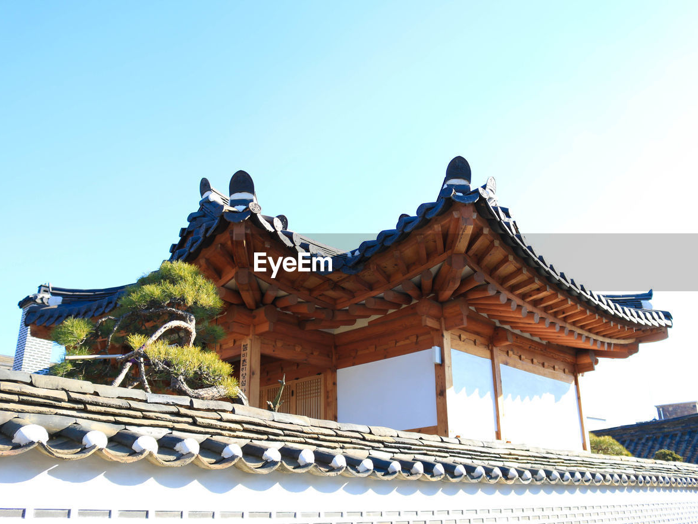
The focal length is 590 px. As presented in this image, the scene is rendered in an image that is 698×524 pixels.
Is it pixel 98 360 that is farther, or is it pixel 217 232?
pixel 217 232

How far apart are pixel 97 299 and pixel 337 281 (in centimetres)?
483

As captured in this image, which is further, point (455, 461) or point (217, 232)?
point (217, 232)

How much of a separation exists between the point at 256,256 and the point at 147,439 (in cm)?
469

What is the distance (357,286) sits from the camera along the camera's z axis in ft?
27.4

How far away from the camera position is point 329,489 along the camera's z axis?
4191 millimetres

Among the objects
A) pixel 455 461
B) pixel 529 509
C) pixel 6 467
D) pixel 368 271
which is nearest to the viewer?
pixel 6 467

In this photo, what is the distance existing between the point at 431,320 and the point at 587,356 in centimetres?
496

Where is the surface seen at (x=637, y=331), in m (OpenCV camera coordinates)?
(5.55, 1.34, 11.38)

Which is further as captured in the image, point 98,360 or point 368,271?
point 368,271

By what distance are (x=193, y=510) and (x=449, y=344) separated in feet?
18.3

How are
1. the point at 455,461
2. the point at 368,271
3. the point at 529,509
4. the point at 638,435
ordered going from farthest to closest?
1. the point at 638,435
2. the point at 368,271
3. the point at 529,509
4. the point at 455,461

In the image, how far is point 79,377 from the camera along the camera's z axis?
5533 millimetres

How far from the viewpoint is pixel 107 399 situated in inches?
145

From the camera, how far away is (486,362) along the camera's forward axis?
9.19 meters

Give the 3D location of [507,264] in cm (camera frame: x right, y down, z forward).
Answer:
(215, 3, 798)

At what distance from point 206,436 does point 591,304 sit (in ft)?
25.2

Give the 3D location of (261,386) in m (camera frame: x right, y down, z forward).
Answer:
(-1.55, 2.21, 10.47)

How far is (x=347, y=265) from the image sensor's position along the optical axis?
26.3 ft

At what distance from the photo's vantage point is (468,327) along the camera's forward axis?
890 cm

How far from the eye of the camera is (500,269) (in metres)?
8.11

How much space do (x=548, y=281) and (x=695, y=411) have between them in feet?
86.9

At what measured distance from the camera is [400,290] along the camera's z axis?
8.54 metres
